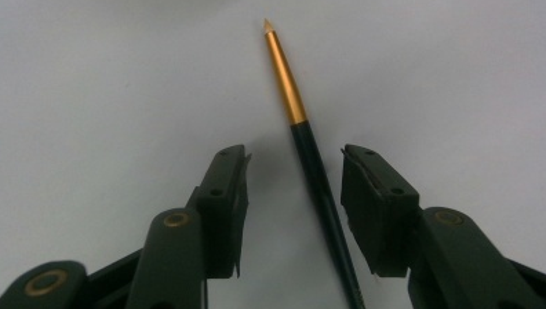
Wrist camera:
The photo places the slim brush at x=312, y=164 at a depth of 4.6 inches.
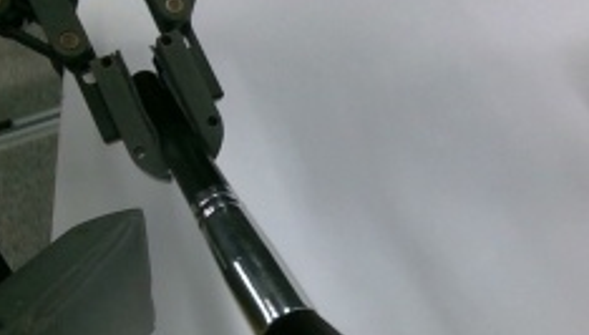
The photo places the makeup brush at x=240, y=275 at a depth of 4.6 inches.
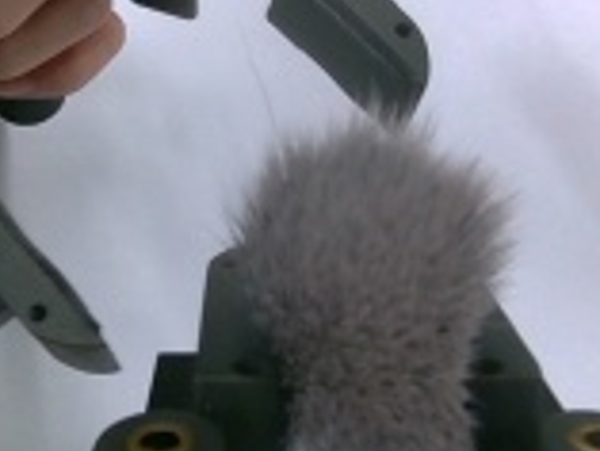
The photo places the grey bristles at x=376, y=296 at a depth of 3.0 inches.
